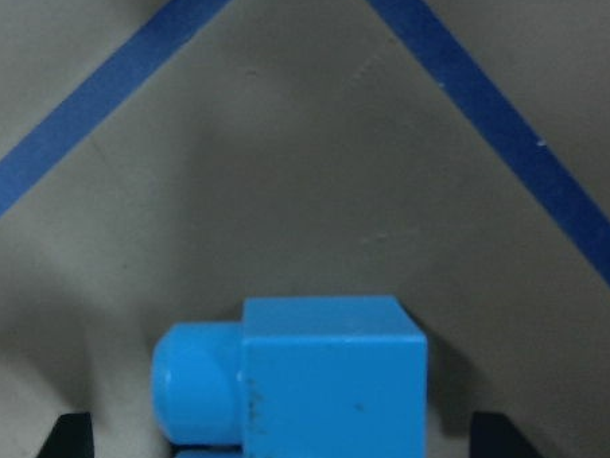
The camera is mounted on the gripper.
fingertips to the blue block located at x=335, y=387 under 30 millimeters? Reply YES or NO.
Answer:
NO
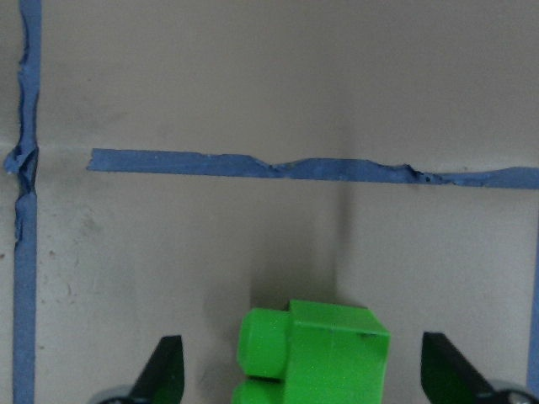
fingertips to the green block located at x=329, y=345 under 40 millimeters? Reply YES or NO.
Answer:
YES
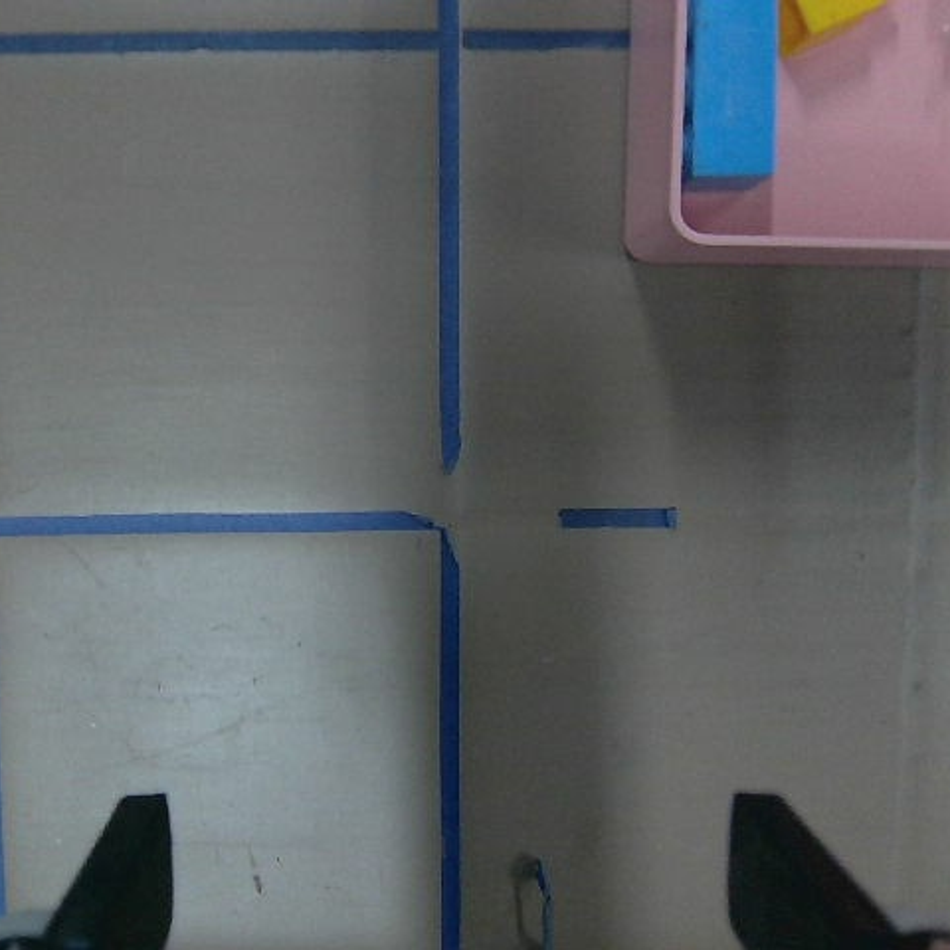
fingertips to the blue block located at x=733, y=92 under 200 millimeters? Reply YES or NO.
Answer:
NO
